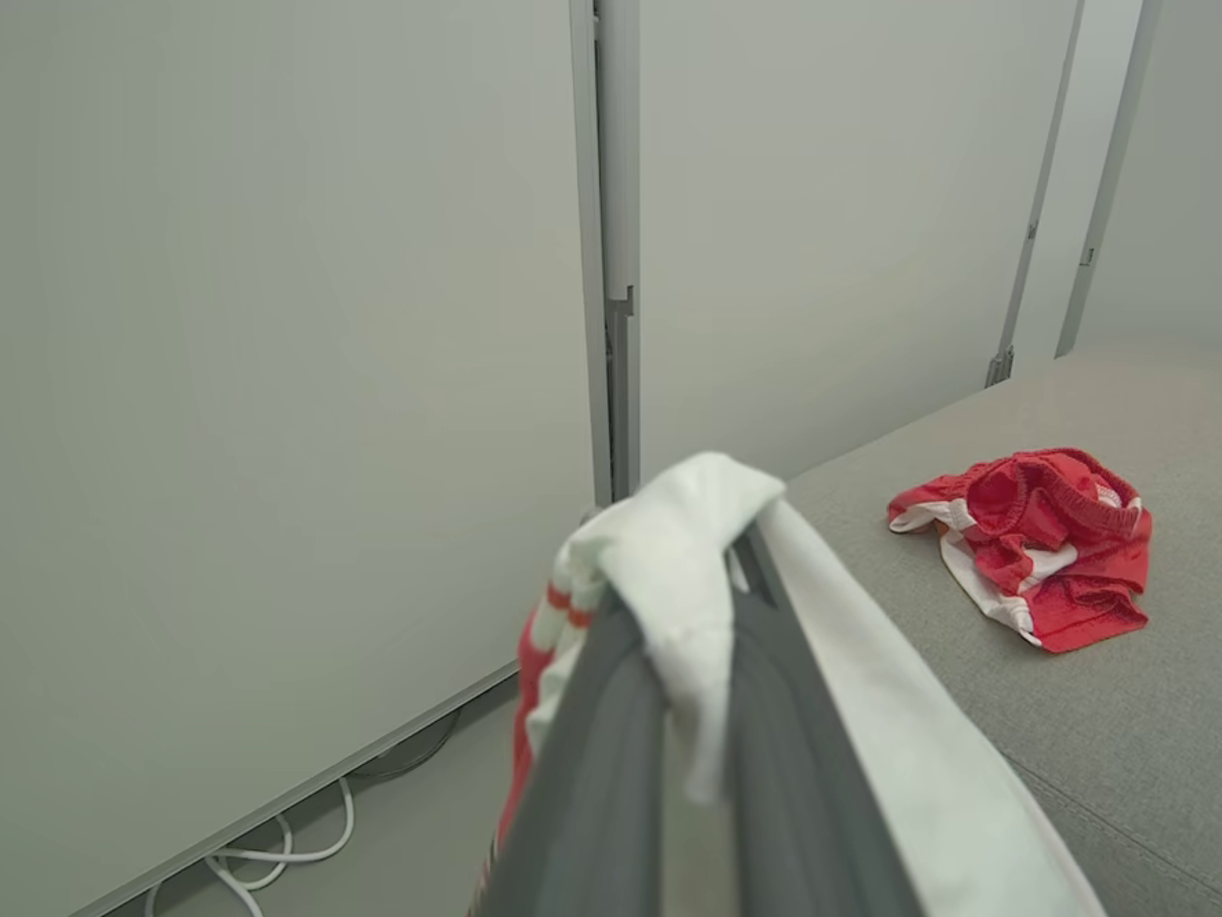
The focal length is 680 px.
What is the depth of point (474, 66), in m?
0.551
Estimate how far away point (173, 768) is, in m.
0.563
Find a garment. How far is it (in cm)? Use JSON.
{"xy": [1039, 515], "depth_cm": 49.0}
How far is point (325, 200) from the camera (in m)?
0.507
